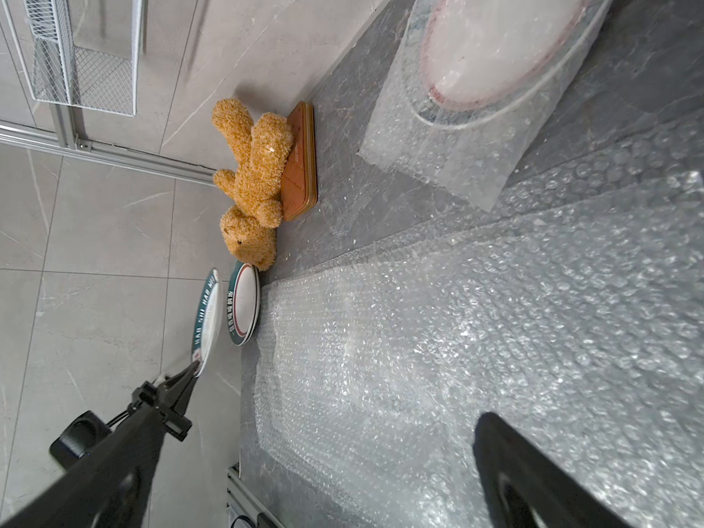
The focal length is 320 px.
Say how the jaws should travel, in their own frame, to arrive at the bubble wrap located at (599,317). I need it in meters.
In gripper coordinates, the offset from the fingertips to the bubble wrap located at (599,317) is 0.184 m right, 0.050 m down and 0.111 m forward.
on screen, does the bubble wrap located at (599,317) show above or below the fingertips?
The bubble wrap located at (599,317) appears above the fingertips in the image.
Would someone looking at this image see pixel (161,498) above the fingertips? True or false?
False.
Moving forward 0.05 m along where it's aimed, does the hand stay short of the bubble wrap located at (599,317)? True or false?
true
